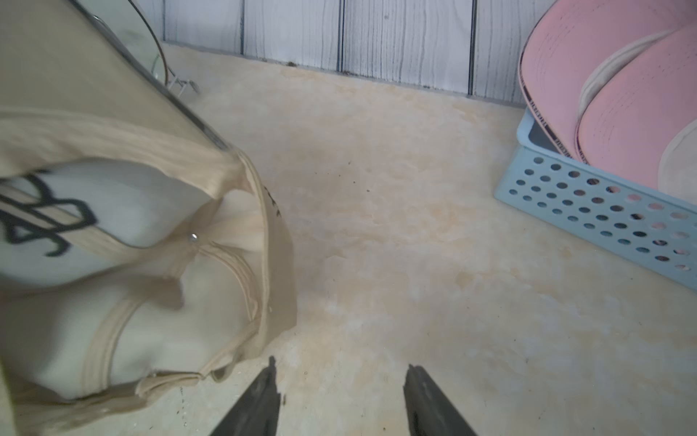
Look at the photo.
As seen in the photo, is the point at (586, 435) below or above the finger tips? Below.
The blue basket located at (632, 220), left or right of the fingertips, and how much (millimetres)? 240mm right.
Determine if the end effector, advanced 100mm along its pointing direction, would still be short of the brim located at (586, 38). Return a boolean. True
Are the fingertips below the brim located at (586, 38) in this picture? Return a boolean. True.
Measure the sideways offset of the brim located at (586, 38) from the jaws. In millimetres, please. 219mm right.
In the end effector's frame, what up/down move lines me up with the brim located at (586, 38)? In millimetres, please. 136mm up.
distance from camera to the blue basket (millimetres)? 204mm.
